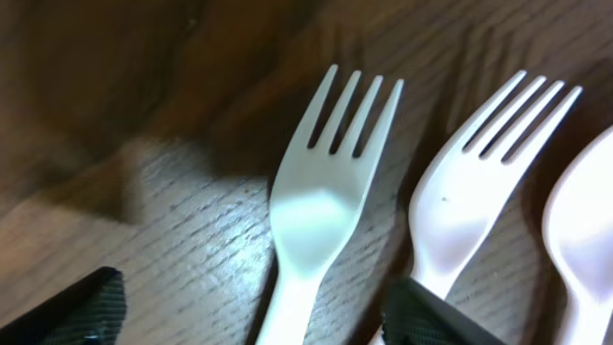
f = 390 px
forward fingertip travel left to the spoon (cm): 2.0
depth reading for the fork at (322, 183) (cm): 10.6
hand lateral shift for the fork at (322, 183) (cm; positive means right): 2.0
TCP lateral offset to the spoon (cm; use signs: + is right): 9.5
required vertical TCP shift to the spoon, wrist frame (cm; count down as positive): -1.4
